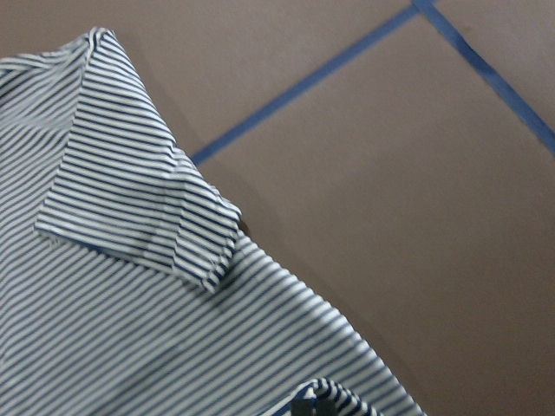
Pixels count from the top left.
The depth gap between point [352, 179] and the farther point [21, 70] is sixty-eight millimetres.
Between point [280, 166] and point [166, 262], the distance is one hundred five millimetres.
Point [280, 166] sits two hundred ninety-five millimetres from the camera.
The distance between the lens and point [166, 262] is two hundred seventy-five millimetres.
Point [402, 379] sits two hundred forty-six millimetres from the camera.
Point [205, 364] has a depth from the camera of two hundred fifty-four millimetres.
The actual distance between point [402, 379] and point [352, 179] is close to one hundred thirty-two millimetres.
